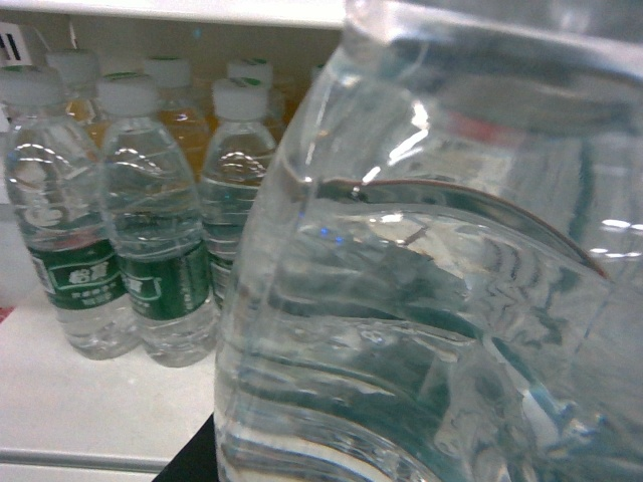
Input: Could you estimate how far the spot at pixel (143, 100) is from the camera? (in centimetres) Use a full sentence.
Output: The range from the camera to the spot at pixel (143, 100) is 23.2 centimetres.
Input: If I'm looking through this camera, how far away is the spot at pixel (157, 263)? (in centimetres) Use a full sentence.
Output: The camera is separated from the spot at pixel (157, 263) by 26.8 centimetres.
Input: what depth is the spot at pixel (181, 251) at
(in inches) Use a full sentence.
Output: The spot at pixel (181, 251) lies at roughly 10.8 inches from the camera.
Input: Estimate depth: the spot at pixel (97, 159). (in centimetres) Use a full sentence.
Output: The distance between the lens and the spot at pixel (97, 159) is 26.4 centimetres.
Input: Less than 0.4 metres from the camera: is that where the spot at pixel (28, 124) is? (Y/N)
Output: Y
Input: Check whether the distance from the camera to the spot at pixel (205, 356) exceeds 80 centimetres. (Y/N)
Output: N
